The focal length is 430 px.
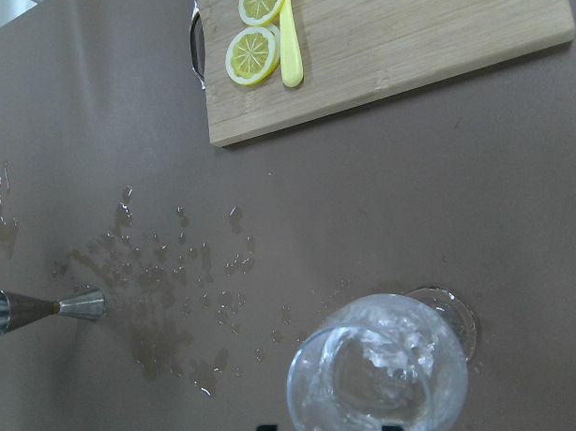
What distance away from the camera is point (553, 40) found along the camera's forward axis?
31.9cm

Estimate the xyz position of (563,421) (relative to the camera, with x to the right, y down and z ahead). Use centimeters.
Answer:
(19.5, 14.6, 30.4)

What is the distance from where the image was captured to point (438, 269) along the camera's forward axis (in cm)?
35.3

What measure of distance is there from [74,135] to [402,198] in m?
0.45

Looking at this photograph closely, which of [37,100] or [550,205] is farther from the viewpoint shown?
[37,100]

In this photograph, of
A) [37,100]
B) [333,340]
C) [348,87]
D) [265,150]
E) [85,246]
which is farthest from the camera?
[37,100]

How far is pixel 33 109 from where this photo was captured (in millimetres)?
630

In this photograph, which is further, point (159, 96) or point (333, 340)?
point (159, 96)

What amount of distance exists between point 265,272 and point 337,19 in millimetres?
248

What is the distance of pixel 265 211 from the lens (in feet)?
1.42

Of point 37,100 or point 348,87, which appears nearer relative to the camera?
point 348,87

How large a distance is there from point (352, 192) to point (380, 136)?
5.6cm

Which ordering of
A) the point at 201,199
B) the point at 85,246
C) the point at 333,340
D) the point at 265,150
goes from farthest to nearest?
1. the point at 85,246
2. the point at 201,199
3. the point at 265,150
4. the point at 333,340

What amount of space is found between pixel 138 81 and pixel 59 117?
14.9 cm

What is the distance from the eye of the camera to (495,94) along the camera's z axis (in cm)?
34.4

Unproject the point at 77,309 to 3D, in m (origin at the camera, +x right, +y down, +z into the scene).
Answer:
(-0.248, 0.111, 0.513)

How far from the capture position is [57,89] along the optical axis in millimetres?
607

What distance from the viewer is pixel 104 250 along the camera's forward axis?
53.5 centimetres

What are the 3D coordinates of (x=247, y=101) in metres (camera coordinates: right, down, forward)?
(-0.041, -0.114, 0.435)

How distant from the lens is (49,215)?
23.25 inches

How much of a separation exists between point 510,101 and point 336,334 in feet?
0.84

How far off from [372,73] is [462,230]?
0.508ft

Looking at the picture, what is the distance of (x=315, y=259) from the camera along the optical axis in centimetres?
40.4
